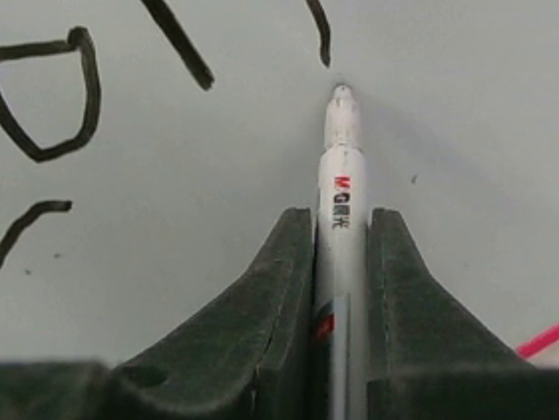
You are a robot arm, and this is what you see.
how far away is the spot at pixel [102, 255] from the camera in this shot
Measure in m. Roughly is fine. 0.20 meters.
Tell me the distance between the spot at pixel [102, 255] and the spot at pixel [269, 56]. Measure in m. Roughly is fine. 0.07 meters.
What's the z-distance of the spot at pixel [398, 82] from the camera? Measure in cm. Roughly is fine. 19 centimeters.
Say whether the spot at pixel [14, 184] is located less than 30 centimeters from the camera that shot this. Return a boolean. True
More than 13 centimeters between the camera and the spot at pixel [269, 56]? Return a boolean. True
